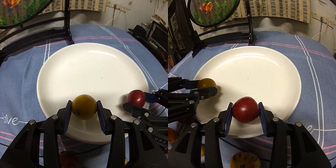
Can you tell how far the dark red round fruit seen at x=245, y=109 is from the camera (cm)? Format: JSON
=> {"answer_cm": 9.1}
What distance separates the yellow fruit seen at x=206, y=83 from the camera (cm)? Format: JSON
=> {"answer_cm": 13.8}
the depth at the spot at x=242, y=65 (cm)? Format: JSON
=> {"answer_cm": 22.1}
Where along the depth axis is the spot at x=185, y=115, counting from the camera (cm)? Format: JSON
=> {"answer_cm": 6.1}
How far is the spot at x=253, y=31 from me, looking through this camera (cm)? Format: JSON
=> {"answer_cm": 29.6}
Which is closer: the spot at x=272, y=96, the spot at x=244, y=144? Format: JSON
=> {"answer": "spot at x=244, y=144"}
